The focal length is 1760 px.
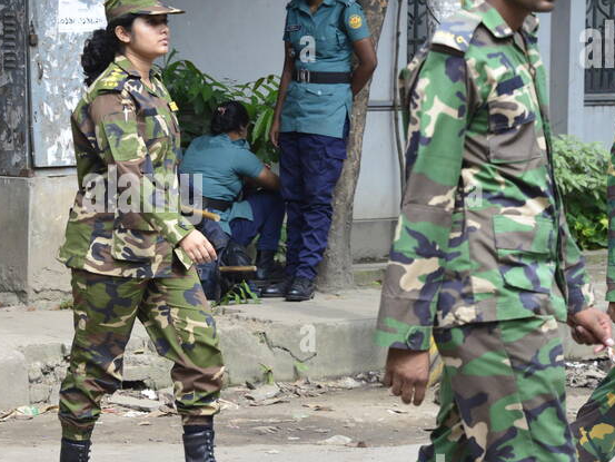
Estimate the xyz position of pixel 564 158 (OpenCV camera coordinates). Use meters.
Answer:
(1.79, -0.51, 12.52)

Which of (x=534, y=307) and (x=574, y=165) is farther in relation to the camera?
(x=574, y=165)

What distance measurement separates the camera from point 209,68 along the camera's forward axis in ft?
38.2

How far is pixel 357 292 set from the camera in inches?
397

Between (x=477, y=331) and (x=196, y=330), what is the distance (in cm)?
221

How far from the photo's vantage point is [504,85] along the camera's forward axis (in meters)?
4.18

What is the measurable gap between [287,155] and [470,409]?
18.9ft

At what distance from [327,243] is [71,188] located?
4.87 feet

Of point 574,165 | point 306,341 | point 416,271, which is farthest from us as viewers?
point 574,165

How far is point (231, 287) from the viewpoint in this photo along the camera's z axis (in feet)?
32.2

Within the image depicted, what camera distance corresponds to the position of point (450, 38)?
415 cm

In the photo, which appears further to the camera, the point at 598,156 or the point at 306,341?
the point at 598,156

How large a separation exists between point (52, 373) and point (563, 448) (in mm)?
4390

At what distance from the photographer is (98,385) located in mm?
6246

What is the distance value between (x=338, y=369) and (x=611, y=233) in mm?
3407

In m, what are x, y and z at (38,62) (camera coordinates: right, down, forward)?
(-1.43, -0.90, 9.27)

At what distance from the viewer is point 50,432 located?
770 centimetres

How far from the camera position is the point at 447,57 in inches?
164

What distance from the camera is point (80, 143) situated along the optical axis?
6.20 m

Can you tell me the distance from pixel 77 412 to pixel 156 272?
23.3 inches

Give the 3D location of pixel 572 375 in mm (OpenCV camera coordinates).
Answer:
(1345, 739, 9121)

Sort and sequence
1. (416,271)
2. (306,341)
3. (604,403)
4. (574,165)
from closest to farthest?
(416,271) < (604,403) < (306,341) < (574,165)

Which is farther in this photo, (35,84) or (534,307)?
(35,84)
